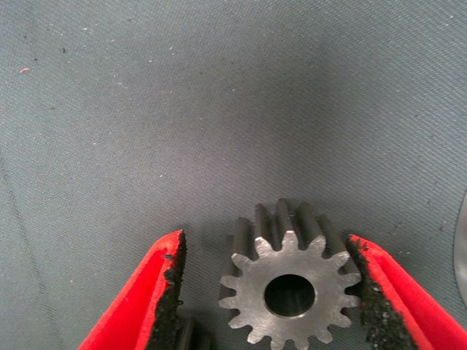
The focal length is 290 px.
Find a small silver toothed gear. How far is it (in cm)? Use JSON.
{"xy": [289, 271], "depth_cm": 7.7}
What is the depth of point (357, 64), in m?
0.087
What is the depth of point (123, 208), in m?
0.105
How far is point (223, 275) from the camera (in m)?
0.079
